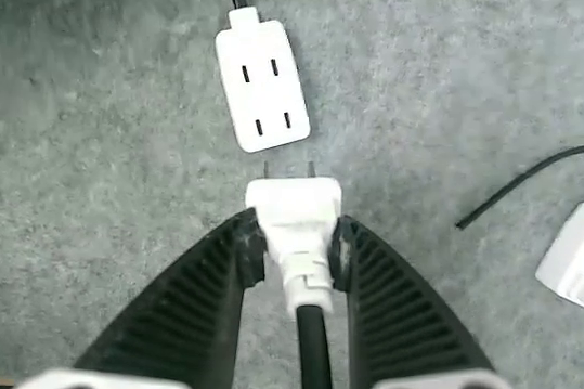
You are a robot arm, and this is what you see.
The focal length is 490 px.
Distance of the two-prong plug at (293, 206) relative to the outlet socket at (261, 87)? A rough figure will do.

Approx. 81 mm.

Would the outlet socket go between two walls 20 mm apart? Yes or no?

No.

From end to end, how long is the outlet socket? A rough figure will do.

Approx. 57 mm.

